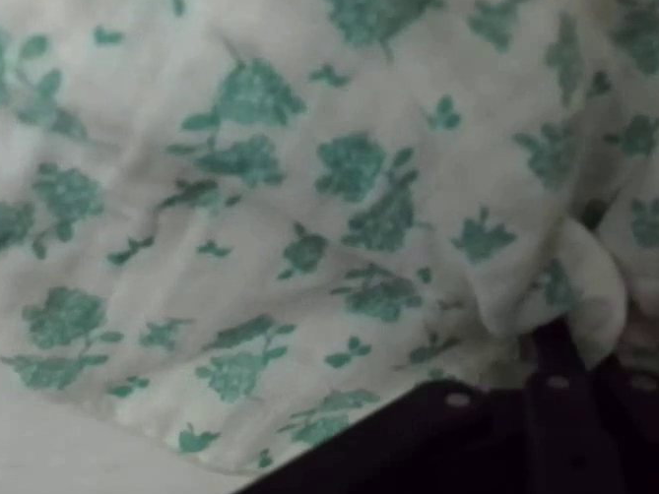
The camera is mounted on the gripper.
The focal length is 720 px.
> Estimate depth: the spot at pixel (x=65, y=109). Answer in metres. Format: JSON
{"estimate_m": 0.136}
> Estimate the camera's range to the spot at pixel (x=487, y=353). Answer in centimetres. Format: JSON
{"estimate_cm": 15.2}
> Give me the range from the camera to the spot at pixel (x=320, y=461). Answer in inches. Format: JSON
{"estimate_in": 4.1}
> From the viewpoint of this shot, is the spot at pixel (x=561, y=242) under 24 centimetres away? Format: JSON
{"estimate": true}
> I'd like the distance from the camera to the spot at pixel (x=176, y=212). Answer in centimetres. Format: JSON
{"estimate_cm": 14.9}
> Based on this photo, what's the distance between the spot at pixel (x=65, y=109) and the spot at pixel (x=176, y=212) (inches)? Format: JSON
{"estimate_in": 1.1}
